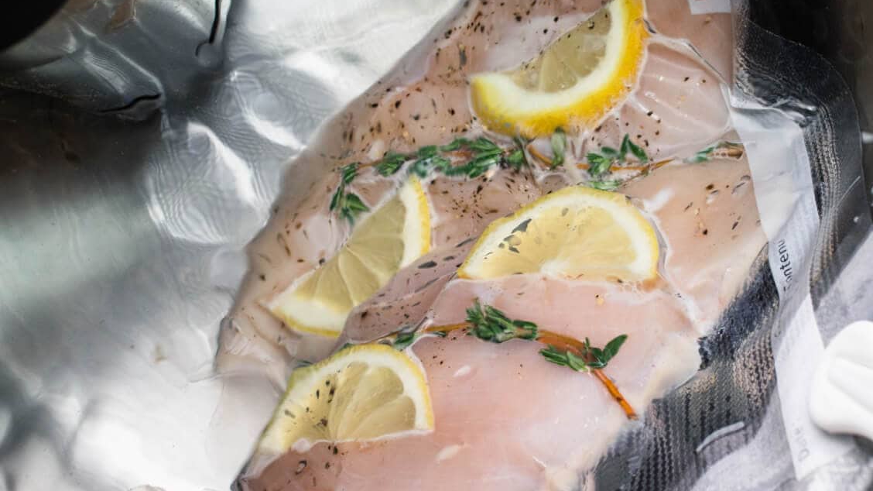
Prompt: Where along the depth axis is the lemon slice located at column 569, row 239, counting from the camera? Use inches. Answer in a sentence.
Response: The camera sees the lemon slice located at column 569, row 239 at a depth of 13 inches.

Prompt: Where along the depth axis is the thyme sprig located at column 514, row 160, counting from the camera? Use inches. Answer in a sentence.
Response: The camera sees the thyme sprig located at column 514, row 160 at a depth of 14 inches.

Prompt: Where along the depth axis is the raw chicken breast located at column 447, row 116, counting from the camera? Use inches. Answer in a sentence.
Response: The camera sees the raw chicken breast located at column 447, row 116 at a depth of 15 inches.

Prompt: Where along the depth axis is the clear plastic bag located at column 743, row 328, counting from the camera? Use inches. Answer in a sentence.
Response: The camera sees the clear plastic bag located at column 743, row 328 at a depth of 13 inches.

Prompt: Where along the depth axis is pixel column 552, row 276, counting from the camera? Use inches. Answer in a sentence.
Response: The camera sees pixel column 552, row 276 at a depth of 13 inches.

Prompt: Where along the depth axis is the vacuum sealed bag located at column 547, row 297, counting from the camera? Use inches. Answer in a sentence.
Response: The camera sees the vacuum sealed bag located at column 547, row 297 at a depth of 13 inches.

